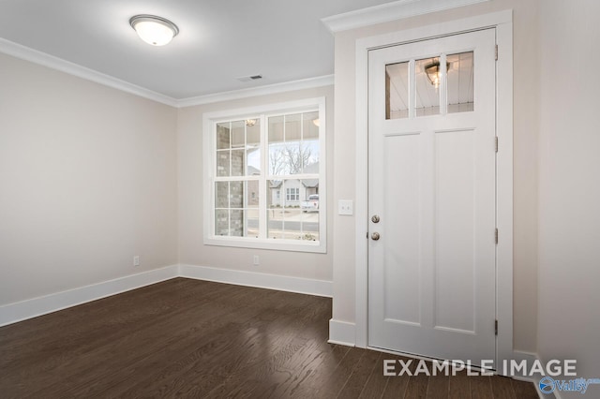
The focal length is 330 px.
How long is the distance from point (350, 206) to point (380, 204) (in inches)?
9.7

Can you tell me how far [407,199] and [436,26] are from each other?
51.8 inches

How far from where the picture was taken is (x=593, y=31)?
1338mm

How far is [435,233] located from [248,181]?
2.94 meters

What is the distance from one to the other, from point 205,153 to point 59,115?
181 centimetres

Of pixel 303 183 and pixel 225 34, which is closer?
pixel 225 34

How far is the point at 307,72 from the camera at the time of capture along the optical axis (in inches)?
156

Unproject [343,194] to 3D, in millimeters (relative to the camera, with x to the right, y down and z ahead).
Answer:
(368, -43, 2797)

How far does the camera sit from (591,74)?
1349 mm

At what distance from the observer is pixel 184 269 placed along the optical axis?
16.8 feet

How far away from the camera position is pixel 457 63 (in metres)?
2.46

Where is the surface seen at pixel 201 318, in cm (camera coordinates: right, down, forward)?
(-100, 121, 335)

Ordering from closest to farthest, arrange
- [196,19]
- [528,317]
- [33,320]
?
1. [528,317]
2. [196,19]
3. [33,320]

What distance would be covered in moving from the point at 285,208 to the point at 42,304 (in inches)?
113

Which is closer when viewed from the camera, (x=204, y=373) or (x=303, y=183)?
(x=204, y=373)

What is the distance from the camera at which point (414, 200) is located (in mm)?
2557

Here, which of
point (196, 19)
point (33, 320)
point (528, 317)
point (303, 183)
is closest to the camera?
point (528, 317)

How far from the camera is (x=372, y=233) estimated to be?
268 centimetres

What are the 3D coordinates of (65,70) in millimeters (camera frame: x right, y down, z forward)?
(-2590, -1422, 3658)

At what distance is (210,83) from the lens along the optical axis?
4332mm

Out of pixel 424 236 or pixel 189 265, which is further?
pixel 189 265

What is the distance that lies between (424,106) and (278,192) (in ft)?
8.05

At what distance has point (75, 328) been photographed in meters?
3.11
